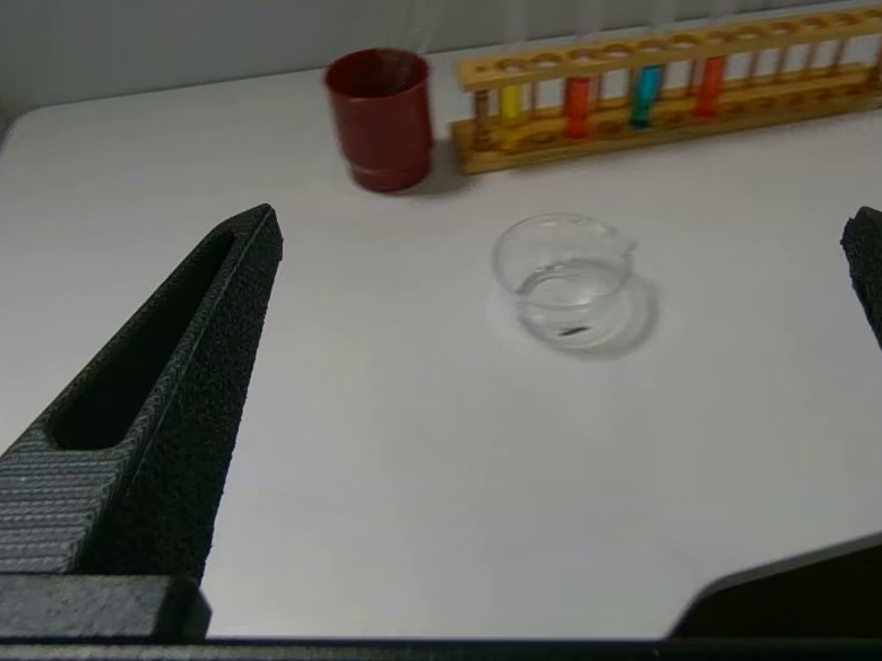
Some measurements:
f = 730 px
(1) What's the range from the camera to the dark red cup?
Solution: ~22.7 inches
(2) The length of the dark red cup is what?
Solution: ~4.4 inches
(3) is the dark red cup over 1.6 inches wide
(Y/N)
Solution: Y
